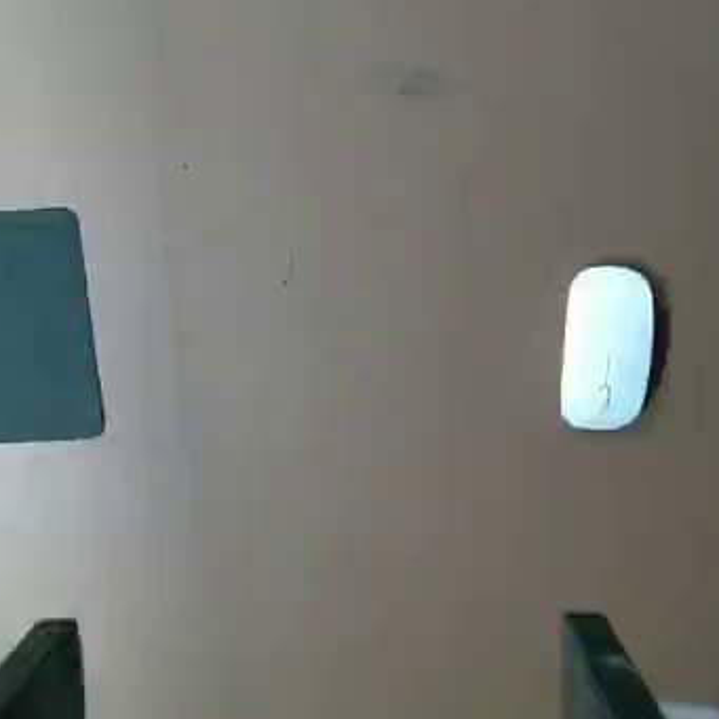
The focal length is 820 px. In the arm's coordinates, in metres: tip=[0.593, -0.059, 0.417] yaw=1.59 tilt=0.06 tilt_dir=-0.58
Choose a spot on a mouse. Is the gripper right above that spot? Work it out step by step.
Mouse: pixel (612, 300)
Where the gripper would land: (382, 317)
Gap right in the picture ≈ 0.151 m
Gap up in the picture ≈ 0.013 m
Picture right, in the arm's axes = (cos(yaw), sin(yaw)) = (cos(1.59), sin(1.59)) = (-0.019, 1.000)
Picture up, in the arm's axes = (-sin(yaw), cos(yaw)) = (-1.000, -0.019)
Move = gap right · picture right + gap up · picture up = 0.151 · (-0.019, 1.000) + 0.013 · (-1.000, -0.019) = (-0.016, 0.151) m
Target = tip + move = (0.593, -0.059) + (-0.016, 0.151) = (0.577, 0.092) m
Length of the move = √((-0.016)² + 0.151²) = 0.152 m
Lined up (within 0.02 m)? 0.152 ≥ 0.02, so no
